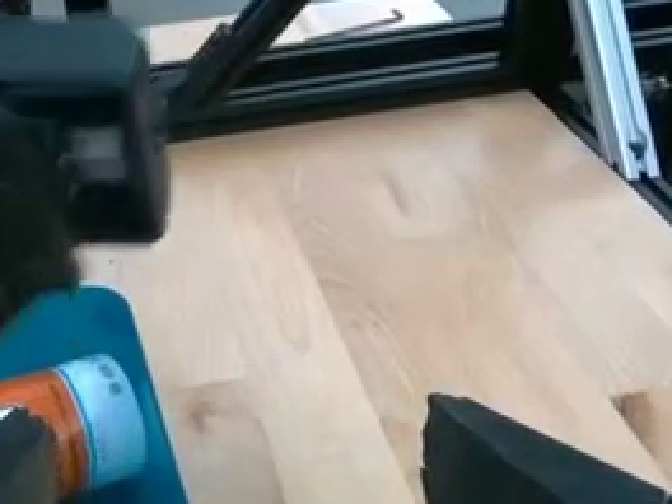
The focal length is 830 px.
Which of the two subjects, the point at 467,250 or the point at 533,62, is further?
the point at 533,62

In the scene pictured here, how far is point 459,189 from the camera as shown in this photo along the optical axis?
0.479 metres

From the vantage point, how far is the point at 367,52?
1.861ft

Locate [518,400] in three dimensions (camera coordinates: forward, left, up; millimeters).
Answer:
(360, -72, -62)

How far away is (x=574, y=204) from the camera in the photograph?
1.546 ft

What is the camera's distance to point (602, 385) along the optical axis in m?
0.369

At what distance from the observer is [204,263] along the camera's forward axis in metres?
0.420

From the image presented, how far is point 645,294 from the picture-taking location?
1.365 feet

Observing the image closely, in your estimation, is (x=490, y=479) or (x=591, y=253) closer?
(x=490, y=479)

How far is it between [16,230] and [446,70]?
43.5 centimetres

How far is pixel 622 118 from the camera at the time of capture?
0.503 metres

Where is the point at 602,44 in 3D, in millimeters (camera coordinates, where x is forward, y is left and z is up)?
(508, -144, 116)

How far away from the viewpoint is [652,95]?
615 millimetres

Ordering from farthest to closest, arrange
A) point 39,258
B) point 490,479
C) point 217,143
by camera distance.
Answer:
point 217,143
point 39,258
point 490,479

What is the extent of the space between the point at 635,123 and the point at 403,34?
0.164 metres

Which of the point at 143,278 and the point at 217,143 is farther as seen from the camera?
the point at 217,143

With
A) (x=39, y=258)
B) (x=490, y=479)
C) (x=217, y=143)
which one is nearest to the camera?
(x=490, y=479)

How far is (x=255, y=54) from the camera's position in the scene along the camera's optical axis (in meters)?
0.500

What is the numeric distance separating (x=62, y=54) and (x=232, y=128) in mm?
376

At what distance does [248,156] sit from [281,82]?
69 millimetres

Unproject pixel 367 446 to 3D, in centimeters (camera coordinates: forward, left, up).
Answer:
(33.6, -1.1, -7.8)

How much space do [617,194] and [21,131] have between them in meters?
0.393

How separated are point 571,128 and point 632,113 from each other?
3.7 centimetres
